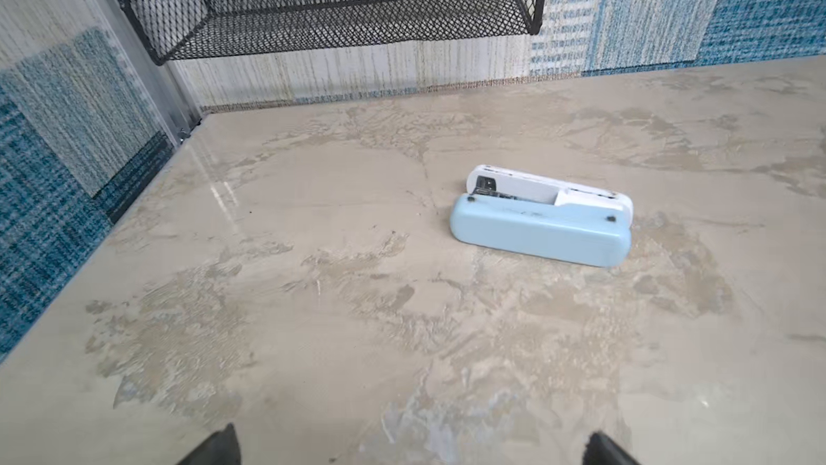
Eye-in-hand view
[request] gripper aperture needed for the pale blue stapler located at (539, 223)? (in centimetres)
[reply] 4.9
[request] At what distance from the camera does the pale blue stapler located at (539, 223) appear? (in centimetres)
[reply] 20.7
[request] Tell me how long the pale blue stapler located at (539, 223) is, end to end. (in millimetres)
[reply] 99
